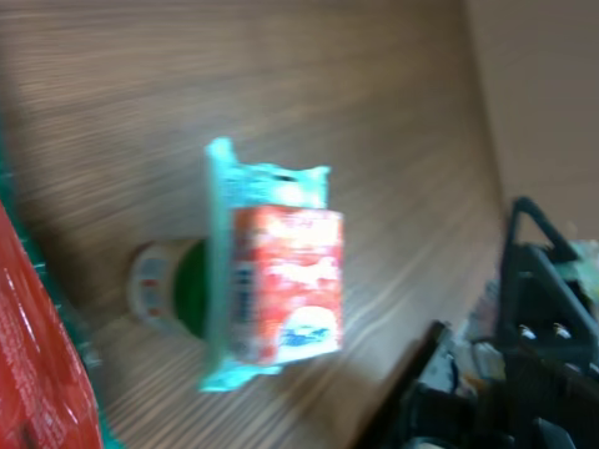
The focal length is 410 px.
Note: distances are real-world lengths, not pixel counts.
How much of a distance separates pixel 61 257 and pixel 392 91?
430 mm

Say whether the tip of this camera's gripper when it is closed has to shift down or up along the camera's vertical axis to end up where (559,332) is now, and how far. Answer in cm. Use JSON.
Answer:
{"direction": "down", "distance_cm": 4.0}

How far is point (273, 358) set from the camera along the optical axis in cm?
18.5

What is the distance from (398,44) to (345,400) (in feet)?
1.482

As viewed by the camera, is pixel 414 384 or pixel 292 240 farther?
pixel 414 384

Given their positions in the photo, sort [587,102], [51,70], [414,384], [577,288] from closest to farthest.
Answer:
[51,70]
[577,288]
[414,384]
[587,102]

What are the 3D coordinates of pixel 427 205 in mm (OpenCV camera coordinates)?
(184, -28, 584)

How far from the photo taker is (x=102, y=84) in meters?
0.263

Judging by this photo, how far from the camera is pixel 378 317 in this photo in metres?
0.488

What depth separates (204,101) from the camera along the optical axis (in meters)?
0.318

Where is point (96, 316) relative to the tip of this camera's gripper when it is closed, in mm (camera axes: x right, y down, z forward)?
(-127, 24, 160)

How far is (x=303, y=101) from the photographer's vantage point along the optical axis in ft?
1.316

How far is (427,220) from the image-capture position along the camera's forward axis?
58.3cm

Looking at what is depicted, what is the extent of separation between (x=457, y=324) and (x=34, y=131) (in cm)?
62.3

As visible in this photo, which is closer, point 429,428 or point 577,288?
point 577,288

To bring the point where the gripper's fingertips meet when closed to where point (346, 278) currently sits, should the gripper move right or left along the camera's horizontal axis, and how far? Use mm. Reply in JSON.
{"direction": "right", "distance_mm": 52}

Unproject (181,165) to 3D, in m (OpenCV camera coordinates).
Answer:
(-0.088, -0.044, 0.302)

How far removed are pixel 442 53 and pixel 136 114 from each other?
0.529m

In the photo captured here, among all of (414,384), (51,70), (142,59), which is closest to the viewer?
(51,70)

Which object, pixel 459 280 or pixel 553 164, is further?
pixel 553 164

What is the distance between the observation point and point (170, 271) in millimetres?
235

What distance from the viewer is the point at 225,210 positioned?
0.197 meters

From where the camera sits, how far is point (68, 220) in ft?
0.804

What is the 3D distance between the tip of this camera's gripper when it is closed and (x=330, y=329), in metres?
0.111

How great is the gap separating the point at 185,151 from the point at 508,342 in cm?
27.4

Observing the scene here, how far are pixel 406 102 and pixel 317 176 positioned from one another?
36.1 cm

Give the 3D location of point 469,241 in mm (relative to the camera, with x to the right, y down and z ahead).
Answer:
(293, 29, 696)
